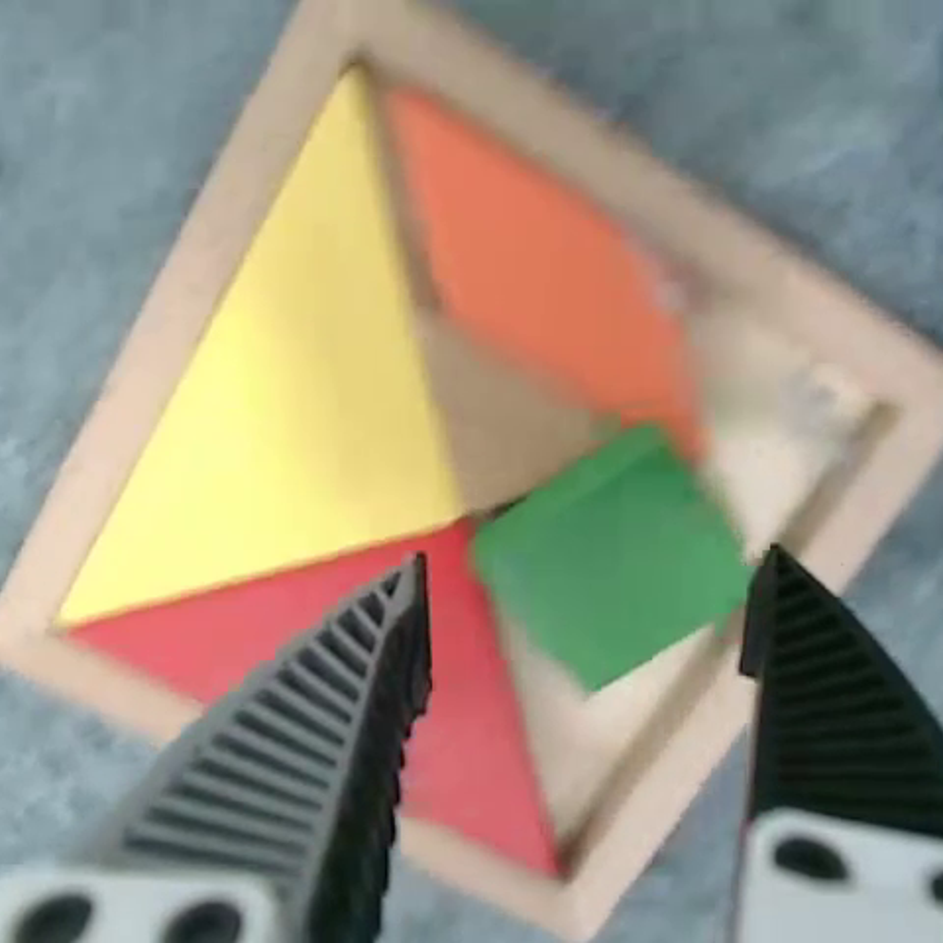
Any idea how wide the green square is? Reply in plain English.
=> A gripper closing on the green square needs an opening of about 3.8 cm.
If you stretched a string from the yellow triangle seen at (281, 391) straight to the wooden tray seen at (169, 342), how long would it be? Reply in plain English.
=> The distance from the yellow triangle to the wooden tray is 1.8 cm.
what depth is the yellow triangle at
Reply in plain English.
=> Seen from the camera, the yellow triangle lies at a depth of 14.0 cm.
